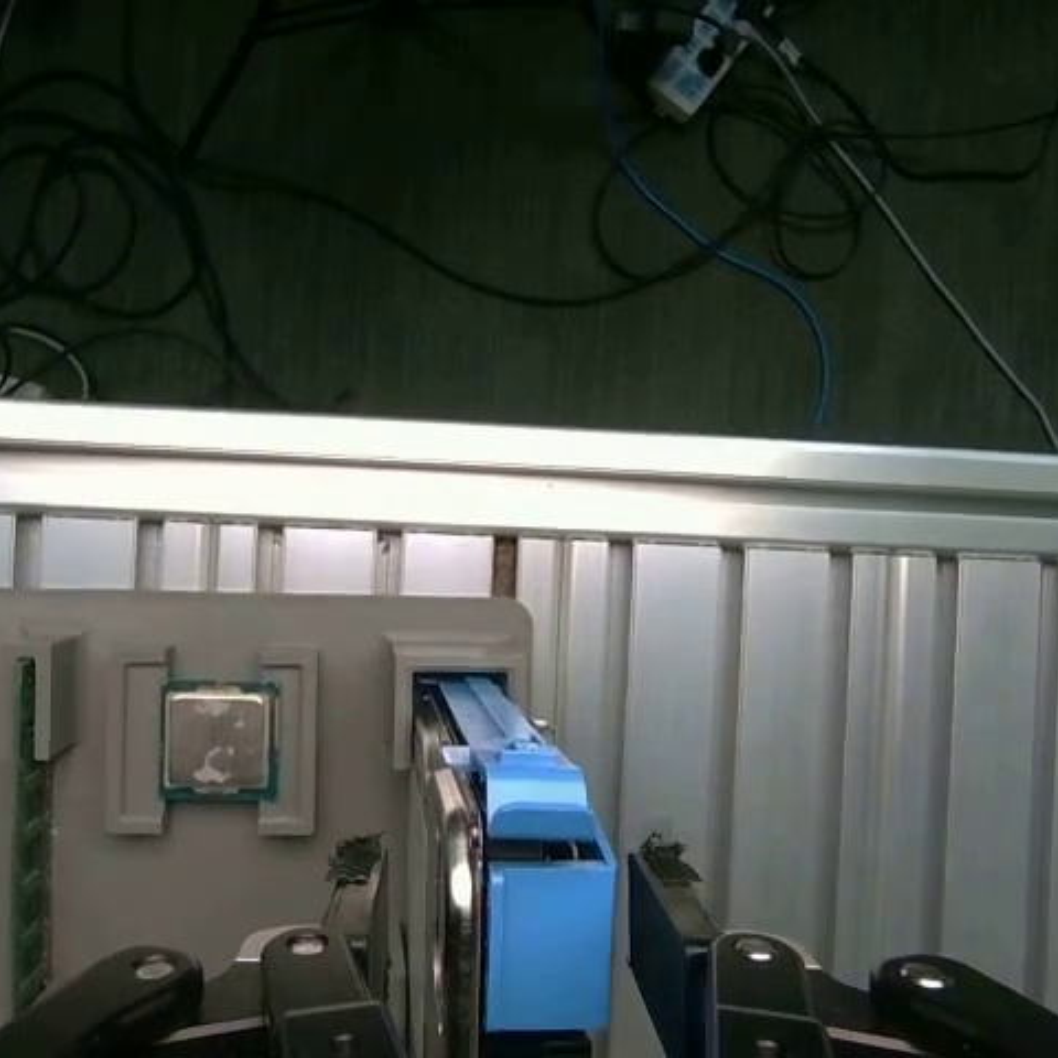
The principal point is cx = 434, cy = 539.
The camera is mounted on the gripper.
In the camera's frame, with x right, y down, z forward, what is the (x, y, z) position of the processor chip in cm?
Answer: (-6.7, 6.5, 27.0)
